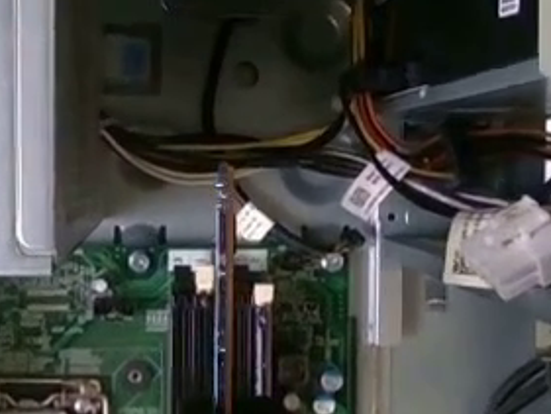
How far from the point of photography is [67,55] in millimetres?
162

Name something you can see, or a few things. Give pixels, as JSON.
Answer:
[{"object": "ram", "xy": [228, 277]}]

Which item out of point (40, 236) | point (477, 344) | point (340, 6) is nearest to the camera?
point (40, 236)

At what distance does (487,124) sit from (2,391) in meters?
0.207

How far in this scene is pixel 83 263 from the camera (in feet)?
0.933

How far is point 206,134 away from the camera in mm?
291

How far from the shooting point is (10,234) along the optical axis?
141mm

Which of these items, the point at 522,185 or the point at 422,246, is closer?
the point at 422,246

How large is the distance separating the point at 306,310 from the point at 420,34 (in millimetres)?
119

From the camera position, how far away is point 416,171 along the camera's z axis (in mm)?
278

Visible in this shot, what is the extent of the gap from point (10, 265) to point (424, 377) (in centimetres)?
22.0

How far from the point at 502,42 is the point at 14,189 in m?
0.106

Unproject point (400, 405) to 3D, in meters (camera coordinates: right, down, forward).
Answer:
(0.049, 0.080, 0.324)

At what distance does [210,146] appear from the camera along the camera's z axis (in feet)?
0.945

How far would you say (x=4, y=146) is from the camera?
0.140 m

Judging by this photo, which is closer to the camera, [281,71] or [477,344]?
[281,71]

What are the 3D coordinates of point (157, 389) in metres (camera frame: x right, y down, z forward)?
(-0.045, 0.069, 0.291)

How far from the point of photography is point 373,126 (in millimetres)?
262
